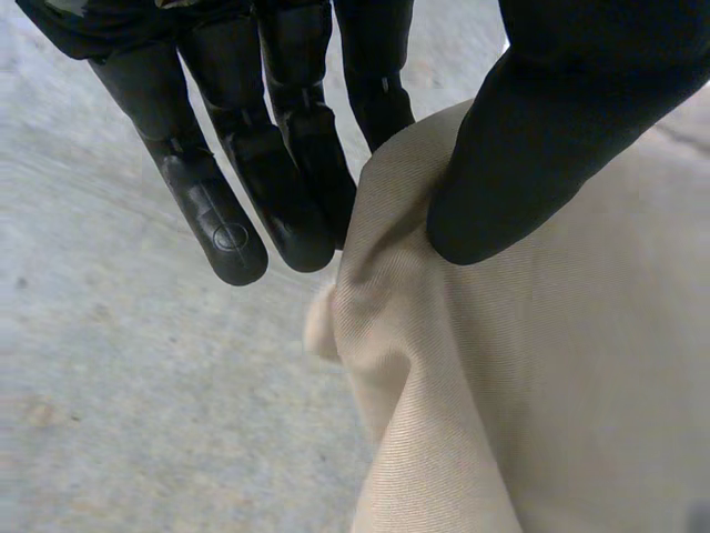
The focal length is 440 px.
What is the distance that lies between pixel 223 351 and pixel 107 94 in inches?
14.28

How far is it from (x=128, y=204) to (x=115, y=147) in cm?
7.8

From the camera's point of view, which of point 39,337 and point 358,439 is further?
point 358,439

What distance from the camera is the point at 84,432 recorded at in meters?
0.46

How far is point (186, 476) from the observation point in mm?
479

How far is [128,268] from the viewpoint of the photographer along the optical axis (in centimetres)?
51.2

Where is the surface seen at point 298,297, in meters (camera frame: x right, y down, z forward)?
(-0.075, 0.035, 0.573)

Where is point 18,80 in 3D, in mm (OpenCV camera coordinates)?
(-409, -230, 523)

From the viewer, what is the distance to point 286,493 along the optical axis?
0.51 m

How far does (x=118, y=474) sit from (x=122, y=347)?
134 mm

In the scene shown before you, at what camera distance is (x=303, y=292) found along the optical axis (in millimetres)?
576

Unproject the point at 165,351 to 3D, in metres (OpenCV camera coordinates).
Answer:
(-0.221, 0.094, 0.503)

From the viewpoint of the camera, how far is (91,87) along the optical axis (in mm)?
551

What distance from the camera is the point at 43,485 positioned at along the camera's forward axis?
43.5cm

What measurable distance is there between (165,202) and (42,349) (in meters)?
0.21

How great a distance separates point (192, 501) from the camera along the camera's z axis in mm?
475

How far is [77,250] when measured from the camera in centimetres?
49.8

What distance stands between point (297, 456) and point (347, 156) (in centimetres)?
42.0

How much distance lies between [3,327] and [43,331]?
0.120 ft

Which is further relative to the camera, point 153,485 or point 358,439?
point 358,439
